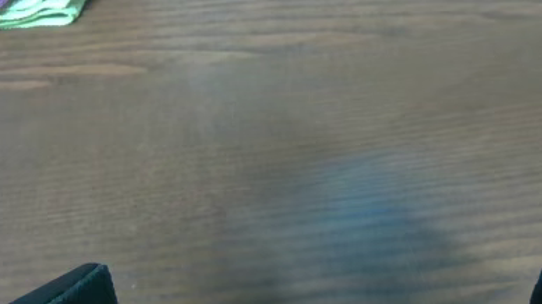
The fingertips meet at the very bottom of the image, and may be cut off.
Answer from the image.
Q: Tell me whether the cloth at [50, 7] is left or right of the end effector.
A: left
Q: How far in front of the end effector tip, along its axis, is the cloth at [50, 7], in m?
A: 0.247 m
